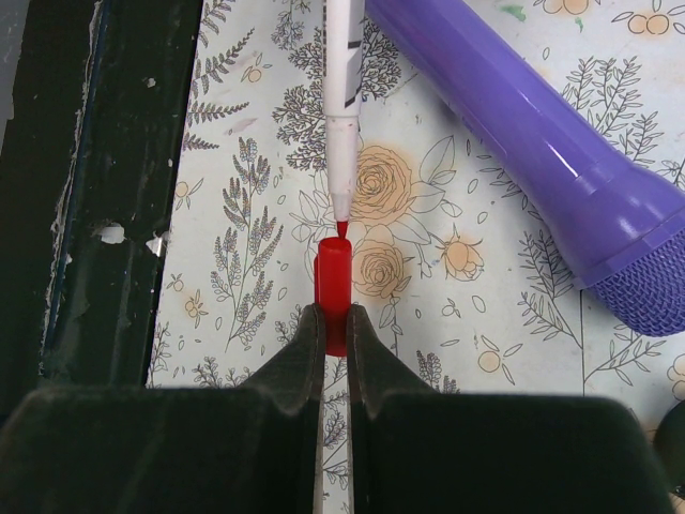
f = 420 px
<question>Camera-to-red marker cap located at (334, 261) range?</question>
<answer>Roughly 13.1 centimeters.</answer>
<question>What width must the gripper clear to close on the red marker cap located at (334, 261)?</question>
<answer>It measures about 1.2 centimeters.</answer>
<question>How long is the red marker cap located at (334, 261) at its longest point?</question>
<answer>4.0 centimeters end to end.</answer>
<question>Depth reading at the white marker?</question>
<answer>Around 9.5 centimeters.</answer>
